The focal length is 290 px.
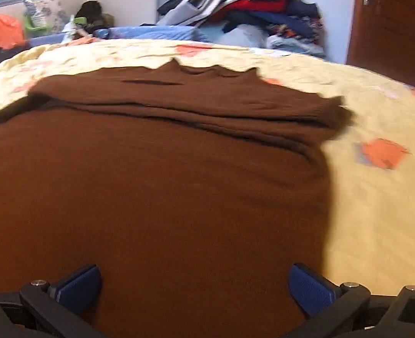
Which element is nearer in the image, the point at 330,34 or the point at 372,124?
the point at 372,124

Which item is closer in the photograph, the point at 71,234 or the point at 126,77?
the point at 71,234

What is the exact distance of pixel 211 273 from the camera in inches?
5.39

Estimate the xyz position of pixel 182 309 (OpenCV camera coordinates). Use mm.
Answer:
(-11, 64, 120)

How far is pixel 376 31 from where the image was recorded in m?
1.884

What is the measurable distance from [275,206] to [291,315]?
7.6 cm

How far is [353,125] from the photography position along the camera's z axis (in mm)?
305

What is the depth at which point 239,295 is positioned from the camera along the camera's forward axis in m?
0.127

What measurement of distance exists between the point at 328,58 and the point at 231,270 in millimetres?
2439

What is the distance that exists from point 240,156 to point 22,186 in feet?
0.590

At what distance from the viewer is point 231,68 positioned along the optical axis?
495mm

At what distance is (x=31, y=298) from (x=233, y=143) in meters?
0.206

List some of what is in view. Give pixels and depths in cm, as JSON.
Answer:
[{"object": "wooden door", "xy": [400, 13], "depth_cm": 171.3}]

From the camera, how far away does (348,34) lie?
2.014 metres

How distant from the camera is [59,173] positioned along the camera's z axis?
0.687ft

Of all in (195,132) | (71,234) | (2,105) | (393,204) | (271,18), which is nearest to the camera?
(71,234)

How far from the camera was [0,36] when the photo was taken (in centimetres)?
114.9

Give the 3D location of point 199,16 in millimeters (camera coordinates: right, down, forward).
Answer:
(-47, -1038, 1756)
